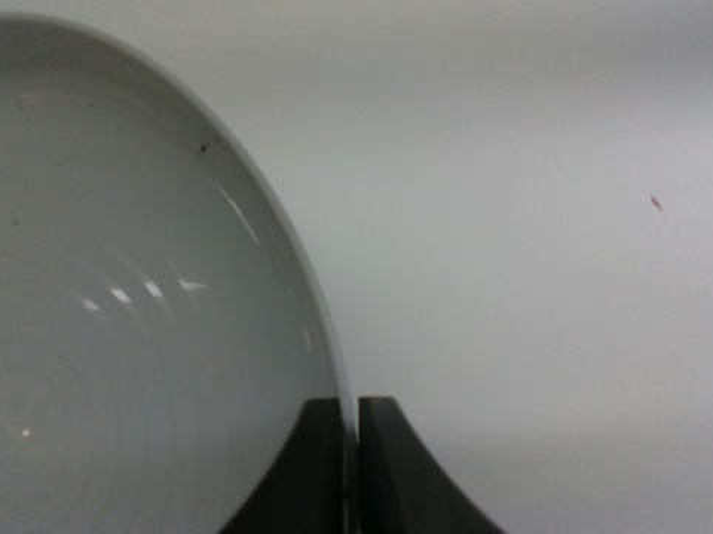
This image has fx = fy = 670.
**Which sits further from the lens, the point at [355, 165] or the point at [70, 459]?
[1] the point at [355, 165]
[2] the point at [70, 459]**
1

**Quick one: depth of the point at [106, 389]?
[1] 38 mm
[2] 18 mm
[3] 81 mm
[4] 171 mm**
4

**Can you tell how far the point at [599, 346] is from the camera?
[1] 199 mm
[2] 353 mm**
1

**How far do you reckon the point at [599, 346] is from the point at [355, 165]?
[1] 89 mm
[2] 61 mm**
1

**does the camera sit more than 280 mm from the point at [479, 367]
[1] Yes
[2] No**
2

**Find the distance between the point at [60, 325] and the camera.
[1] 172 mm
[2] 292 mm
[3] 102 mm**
1

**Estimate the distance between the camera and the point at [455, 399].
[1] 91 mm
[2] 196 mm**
2

